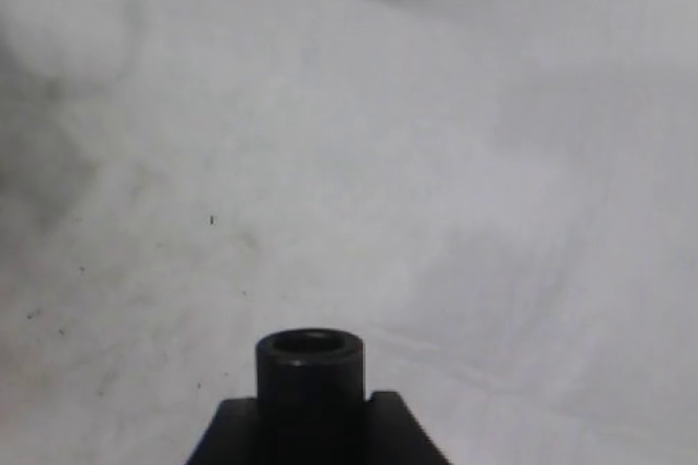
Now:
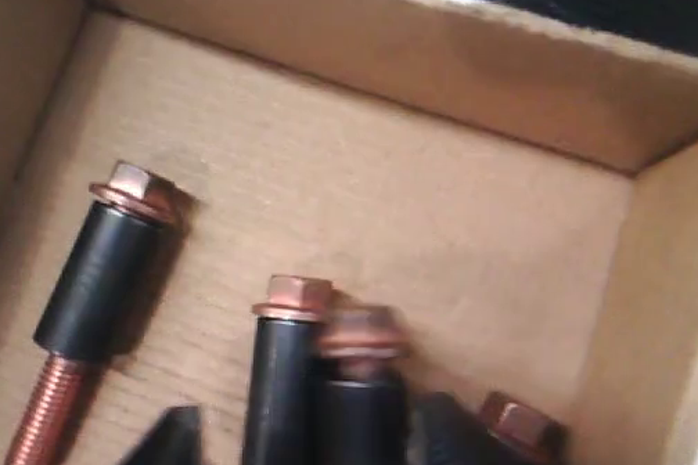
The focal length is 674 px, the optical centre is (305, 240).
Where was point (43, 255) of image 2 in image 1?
out of view
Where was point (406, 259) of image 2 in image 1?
out of view
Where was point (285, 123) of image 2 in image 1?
out of view
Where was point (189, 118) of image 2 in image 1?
out of view
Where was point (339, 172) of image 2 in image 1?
out of view
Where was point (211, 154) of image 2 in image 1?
out of view
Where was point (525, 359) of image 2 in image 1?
out of view
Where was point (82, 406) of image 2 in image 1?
out of view
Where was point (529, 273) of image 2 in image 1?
out of view
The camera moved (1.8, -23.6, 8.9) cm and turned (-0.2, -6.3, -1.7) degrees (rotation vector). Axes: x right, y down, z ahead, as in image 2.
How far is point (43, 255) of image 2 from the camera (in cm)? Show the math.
In image 1: out of view, so can't triangulate
Depth by eye ≈ 14.7 cm
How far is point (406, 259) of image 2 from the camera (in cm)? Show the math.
In image 1: out of view, so can't triangulate
Depth by eye ≈ 14.2 cm
